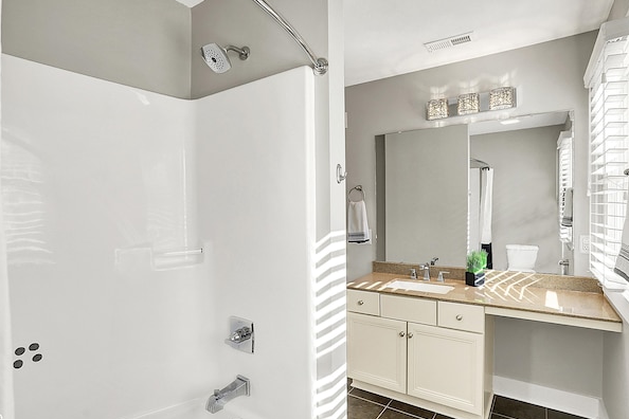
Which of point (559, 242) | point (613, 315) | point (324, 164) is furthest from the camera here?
point (559, 242)

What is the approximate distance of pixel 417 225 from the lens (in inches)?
125

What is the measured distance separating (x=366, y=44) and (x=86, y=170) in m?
2.02

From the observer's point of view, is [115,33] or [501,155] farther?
[501,155]

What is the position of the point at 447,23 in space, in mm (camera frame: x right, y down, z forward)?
(861, -1205, 2328)

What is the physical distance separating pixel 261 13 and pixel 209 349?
1695 mm

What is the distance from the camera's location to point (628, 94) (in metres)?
1.69

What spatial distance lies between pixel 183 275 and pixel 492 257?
7.67 ft

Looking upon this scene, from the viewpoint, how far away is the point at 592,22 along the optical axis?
234 cm

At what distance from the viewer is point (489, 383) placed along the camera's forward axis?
8.64 feet

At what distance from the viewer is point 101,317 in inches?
62.1

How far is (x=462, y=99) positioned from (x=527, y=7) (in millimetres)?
799

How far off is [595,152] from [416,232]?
142cm

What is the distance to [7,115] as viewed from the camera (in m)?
1.32

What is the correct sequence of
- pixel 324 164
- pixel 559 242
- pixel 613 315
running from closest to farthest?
pixel 324 164
pixel 613 315
pixel 559 242

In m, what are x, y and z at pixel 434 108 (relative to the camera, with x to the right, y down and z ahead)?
(1.00, -0.85, 3.01)

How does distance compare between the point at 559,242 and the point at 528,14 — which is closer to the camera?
the point at 528,14

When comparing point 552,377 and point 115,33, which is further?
point 552,377

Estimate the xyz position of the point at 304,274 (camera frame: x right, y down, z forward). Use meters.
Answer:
(-0.04, 0.27, 1.49)

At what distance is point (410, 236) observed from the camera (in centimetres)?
320

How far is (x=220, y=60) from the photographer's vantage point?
1.61 m

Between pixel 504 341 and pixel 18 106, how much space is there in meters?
3.31

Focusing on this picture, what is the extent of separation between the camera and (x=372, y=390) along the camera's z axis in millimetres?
2851
